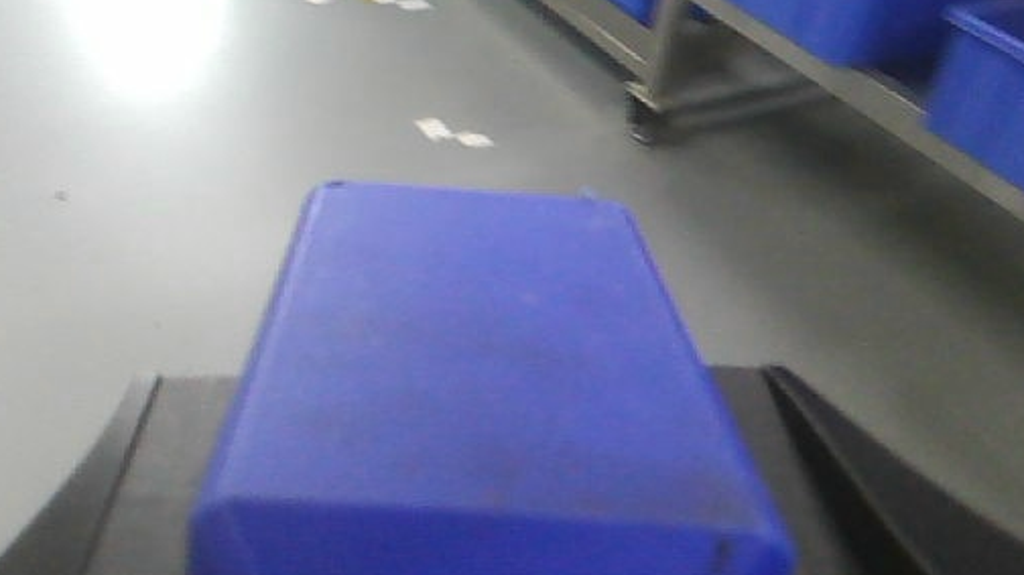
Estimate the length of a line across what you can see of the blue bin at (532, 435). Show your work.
Real size: about 4.3 cm
Opposite edges: (222, 435), (736, 435)
Size in the image = 736 - 222 = 514 px
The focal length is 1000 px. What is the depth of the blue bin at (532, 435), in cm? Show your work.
Depth = focal length * real size / size in the image = 1000 * 4.3 / 514 = 8.4 cm
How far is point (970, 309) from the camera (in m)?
1.679
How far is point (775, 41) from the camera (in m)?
1.610
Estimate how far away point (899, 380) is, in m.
1.527
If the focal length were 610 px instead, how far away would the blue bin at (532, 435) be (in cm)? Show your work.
Depth = focal length * real size / size in the image = 610 * 4.3 / 514 = 5.1 cm
